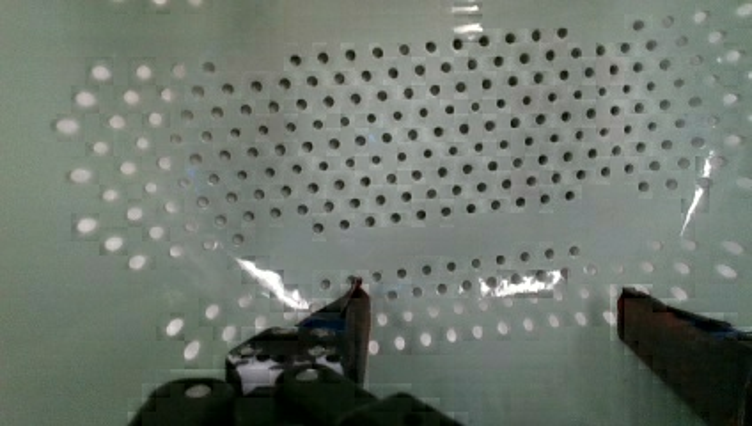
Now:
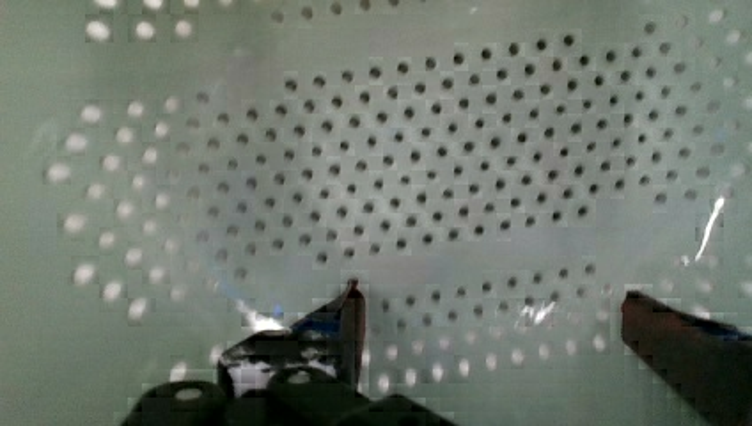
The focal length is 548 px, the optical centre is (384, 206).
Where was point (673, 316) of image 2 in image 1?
on the gripper
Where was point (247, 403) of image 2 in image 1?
on the gripper
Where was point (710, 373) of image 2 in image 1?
on the gripper
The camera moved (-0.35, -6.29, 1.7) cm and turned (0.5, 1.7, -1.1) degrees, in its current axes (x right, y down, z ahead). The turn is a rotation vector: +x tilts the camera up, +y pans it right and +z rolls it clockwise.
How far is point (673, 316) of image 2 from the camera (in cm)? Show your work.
Same point in image 1: it moves with the camera, so can't triangulate
Depth ≈ 14.6 cm
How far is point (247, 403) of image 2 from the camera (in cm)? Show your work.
Same point in image 1: it moves with the camera, so can't triangulate
Depth ≈ 10.3 cm
